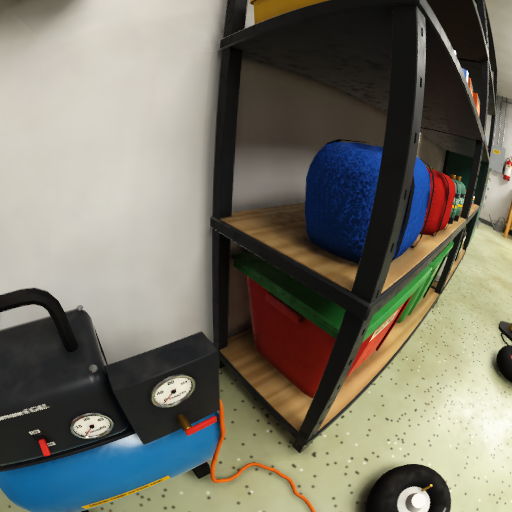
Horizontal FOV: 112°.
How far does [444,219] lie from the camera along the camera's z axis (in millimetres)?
685

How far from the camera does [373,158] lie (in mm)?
375

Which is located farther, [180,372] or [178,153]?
[178,153]

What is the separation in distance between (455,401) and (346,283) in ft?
2.85

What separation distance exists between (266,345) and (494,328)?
4.739ft

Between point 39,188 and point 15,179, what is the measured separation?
5.7 cm

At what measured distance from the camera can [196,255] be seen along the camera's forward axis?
68.8cm

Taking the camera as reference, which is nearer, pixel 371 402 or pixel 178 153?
pixel 178 153

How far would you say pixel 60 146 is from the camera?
0.38 meters

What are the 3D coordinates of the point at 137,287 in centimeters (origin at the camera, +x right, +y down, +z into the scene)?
(-29.7, 7.9, 60.8)

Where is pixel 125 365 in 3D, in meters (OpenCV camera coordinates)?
(-0.177, 0.149, 0.305)

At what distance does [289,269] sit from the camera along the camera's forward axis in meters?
0.47

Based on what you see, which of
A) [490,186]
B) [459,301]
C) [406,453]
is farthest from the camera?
[490,186]

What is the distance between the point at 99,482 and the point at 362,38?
0.90 meters

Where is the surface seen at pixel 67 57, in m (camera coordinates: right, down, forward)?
(-0.356, -0.375, 0.301)

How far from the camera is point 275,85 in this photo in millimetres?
617

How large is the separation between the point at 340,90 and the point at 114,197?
812 mm

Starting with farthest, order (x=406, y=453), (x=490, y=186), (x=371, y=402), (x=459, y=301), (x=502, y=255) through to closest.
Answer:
(x=490, y=186) → (x=502, y=255) → (x=459, y=301) → (x=371, y=402) → (x=406, y=453)

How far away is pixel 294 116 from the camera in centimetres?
70.3

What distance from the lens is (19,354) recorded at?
257 mm

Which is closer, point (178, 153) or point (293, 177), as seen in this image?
point (178, 153)

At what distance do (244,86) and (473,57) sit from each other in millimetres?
1261

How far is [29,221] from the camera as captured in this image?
38.4cm
